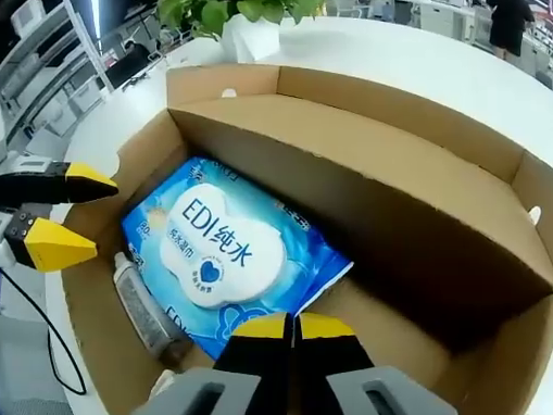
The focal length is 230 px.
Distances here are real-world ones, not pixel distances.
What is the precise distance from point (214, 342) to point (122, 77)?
264.7 cm

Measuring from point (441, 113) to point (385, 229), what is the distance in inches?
5.81

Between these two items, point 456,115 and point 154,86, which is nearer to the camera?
point 456,115

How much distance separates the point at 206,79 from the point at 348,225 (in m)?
0.19

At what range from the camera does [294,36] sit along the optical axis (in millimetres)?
540

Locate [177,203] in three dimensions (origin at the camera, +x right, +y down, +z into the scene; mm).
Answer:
(-82, -3, 177)

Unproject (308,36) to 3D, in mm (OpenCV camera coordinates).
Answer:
(80, -490, 517)

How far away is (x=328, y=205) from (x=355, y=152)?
31 mm

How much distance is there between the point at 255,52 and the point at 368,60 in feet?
0.82

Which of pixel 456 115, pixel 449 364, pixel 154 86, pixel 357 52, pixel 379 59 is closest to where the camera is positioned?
pixel 449 364

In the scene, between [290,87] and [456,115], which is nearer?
[456,115]

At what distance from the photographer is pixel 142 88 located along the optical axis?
2.229 feet

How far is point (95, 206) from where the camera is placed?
15.8 cm

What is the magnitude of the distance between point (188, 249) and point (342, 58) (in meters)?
0.43

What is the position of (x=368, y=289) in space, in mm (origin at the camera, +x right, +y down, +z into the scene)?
(60, 54, 135)

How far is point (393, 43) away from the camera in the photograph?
388mm

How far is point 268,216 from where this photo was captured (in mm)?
149

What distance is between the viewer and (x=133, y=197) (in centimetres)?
18.6

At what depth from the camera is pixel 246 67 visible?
0.22m

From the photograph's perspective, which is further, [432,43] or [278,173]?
[432,43]

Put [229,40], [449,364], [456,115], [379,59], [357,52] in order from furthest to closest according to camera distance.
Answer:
1. [229,40]
2. [357,52]
3. [379,59]
4. [456,115]
5. [449,364]

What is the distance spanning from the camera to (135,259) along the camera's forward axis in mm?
164

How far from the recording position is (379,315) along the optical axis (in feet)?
0.41
